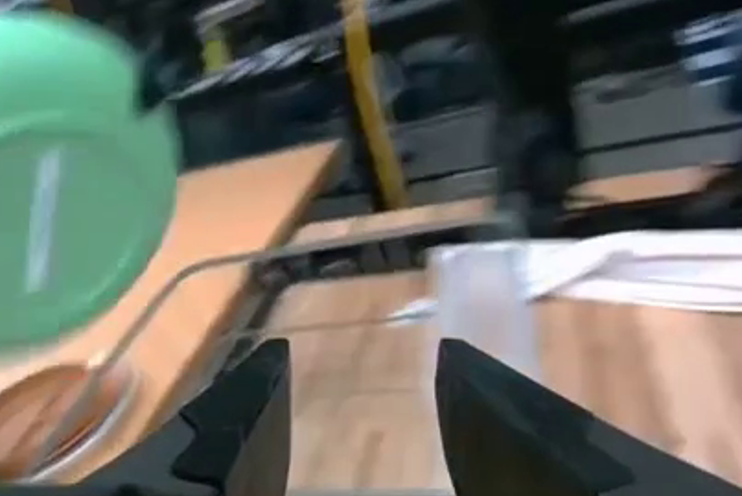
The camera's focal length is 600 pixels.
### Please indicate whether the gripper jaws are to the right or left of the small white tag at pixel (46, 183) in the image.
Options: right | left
right

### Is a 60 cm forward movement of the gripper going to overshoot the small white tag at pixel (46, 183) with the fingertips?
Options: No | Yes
Yes

